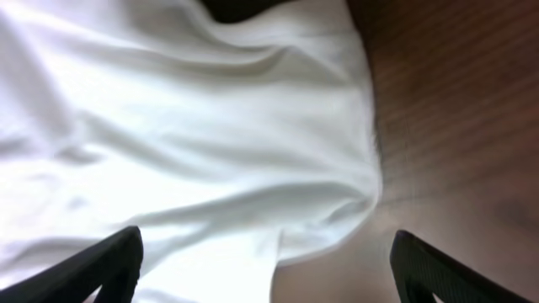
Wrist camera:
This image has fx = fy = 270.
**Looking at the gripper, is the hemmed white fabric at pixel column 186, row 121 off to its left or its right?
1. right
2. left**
2. left

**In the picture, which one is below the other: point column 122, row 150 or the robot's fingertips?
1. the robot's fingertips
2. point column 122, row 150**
1. the robot's fingertips

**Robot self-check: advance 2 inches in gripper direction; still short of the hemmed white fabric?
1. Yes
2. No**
1. Yes

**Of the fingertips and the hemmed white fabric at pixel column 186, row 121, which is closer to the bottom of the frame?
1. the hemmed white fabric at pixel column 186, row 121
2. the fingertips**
2. the fingertips

